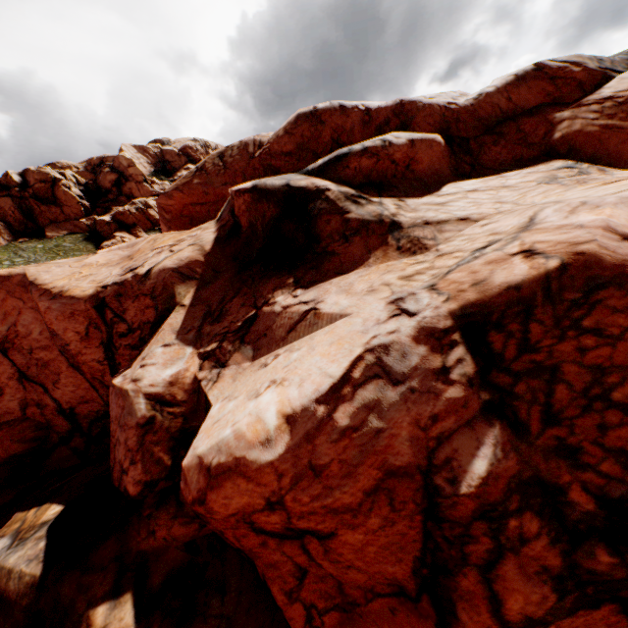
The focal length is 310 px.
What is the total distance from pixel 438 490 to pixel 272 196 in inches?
501

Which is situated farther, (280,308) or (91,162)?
(91,162)

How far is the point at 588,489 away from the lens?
5113 millimetres

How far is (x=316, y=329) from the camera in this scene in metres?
9.65

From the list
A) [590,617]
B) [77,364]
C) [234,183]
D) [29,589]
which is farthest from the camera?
[234,183]

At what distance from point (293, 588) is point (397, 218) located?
37.7ft

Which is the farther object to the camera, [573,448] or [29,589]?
[29,589]

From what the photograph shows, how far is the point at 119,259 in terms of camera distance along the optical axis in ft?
58.0

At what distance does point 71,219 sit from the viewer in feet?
186

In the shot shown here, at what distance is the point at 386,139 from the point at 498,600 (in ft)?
53.8

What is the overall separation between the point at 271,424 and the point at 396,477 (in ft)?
8.70

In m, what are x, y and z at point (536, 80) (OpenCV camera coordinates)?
(12.00, -12.58, 16.95)

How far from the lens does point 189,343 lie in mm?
11695

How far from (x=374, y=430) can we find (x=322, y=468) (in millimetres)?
1211

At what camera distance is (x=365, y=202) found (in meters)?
12.9

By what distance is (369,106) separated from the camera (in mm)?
18141

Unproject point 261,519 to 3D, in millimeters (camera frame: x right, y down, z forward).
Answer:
(-1055, 4130, 6309)

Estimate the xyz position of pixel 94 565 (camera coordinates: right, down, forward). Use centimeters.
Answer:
(-610, 700, 873)

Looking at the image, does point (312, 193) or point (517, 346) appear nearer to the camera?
point (517, 346)

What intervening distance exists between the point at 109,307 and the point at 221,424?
35.3 ft

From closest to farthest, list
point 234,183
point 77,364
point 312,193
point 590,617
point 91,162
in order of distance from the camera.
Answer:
point 590,617 → point 312,193 → point 77,364 → point 234,183 → point 91,162

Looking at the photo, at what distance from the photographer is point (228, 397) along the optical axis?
9172 mm

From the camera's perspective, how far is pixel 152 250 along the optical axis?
16500 mm
